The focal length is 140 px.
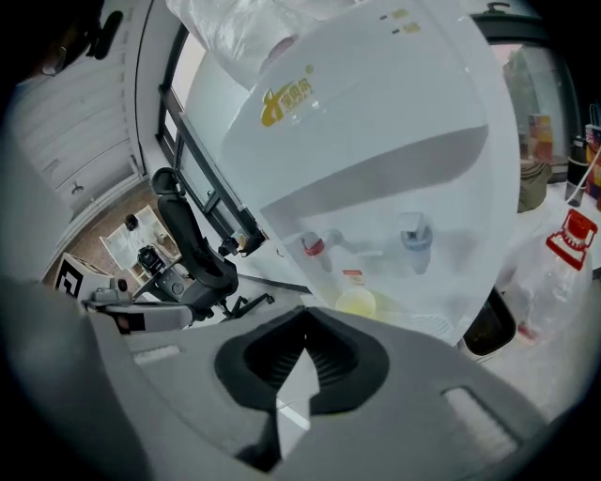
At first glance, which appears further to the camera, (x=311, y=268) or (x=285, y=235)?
(x=311, y=268)

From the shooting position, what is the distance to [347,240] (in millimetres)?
195

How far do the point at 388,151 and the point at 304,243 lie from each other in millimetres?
123

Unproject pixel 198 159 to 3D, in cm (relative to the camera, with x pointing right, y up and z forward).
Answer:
(-105.8, 80.6, 113.8)

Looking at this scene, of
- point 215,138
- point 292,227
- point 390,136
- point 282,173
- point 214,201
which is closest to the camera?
point 390,136

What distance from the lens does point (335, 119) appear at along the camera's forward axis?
82 mm

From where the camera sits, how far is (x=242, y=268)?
156.5cm

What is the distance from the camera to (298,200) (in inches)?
7.47

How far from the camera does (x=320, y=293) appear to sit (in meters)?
0.287

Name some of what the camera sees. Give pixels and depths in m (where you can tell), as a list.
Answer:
- blue tap (413, 234): 0.091 m
- cup (357, 303): 0.244 m
- red tap (312, 247): 0.167 m
- water dispenser (376, 142)

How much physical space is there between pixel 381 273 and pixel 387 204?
0.376 ft

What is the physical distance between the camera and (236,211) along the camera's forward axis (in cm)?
139.3

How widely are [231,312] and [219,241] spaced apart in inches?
56.51

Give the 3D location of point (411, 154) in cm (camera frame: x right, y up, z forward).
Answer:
(8.7, 6.7, 8.7)

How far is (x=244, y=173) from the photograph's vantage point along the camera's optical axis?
0.534 feet

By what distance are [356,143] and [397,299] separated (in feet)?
0.802

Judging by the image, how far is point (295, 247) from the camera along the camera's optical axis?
235 mm

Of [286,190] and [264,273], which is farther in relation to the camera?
[264,273]
